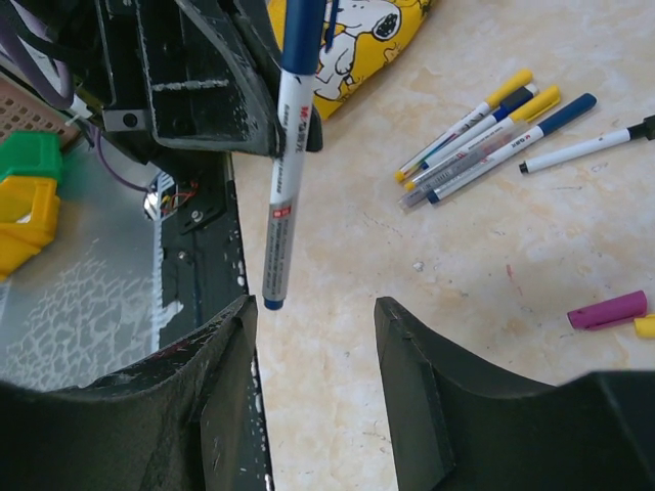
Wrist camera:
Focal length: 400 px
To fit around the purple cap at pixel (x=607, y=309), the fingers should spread 1.5 cm.
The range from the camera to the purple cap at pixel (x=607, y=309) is 23.7 cm.
